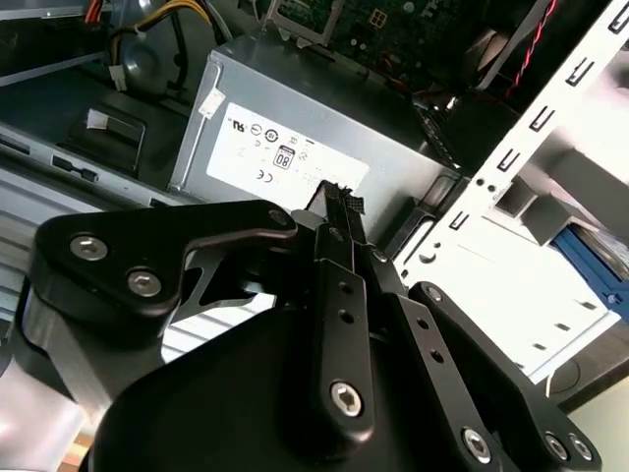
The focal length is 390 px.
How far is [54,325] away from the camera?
0.235 feet

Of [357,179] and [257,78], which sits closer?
[257,78]

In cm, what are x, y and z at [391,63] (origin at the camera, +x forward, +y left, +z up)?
(30.2, -6.1, 13.3)

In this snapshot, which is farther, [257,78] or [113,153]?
[113,153]

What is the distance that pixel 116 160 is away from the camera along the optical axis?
210 mm

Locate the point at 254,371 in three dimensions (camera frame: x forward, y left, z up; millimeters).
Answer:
(70, 11, -25)

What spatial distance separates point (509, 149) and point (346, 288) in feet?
0.428

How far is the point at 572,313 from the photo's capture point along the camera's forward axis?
17.95 inches

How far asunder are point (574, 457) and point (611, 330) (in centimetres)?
189.3

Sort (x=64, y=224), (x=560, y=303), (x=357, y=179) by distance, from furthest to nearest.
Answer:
(x=560, y=303) > (x=357, y=179) > (x=64, y=224)

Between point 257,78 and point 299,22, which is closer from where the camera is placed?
point 257,78

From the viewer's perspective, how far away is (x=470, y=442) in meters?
0.064

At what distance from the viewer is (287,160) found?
0.205m

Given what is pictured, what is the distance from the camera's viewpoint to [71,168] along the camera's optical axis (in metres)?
0.204

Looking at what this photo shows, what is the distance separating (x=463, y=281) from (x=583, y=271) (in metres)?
0.137

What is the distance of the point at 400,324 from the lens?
0.092 m

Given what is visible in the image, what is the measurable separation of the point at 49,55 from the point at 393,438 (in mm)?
301

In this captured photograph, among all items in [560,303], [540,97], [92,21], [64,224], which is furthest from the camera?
[560,303]

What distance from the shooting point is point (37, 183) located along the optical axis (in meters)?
0.205

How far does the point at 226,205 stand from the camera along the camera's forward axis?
10.7cm

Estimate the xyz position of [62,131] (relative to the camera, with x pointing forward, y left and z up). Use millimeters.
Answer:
(224, 146, 60)

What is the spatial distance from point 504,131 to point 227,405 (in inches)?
6.96

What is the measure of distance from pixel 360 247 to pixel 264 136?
0.096 metres
